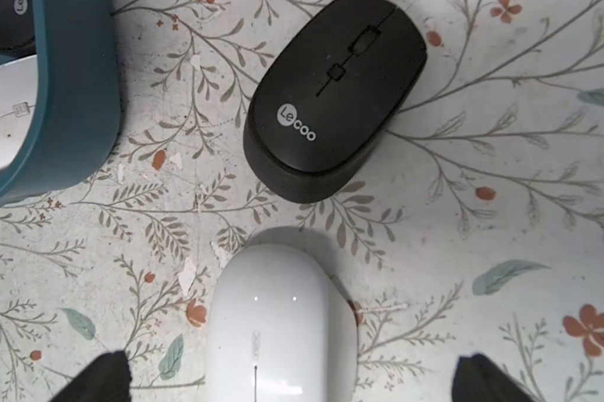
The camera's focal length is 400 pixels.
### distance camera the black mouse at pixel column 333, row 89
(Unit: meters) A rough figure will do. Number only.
0.17

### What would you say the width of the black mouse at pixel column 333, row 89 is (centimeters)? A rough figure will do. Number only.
6

